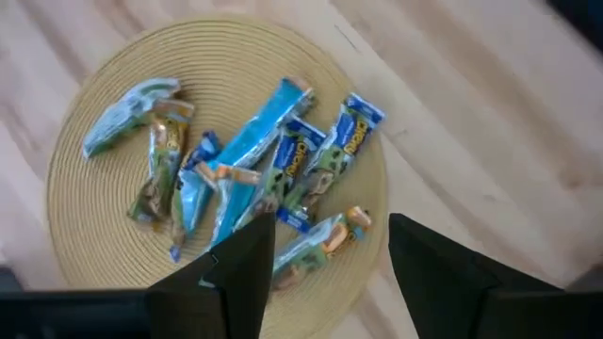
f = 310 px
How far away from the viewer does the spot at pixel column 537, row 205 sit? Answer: It's about 269 millimeters away.
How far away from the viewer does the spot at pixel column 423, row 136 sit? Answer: It's about 286 millimeters away.
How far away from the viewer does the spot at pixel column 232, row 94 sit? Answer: It's about 310 millimeters away.
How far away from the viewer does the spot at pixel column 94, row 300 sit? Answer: It's about 35 millimeters away.
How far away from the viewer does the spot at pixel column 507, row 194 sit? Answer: It's about 273 millimeters away.
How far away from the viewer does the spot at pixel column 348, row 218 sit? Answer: It's about 281 millimeters away.
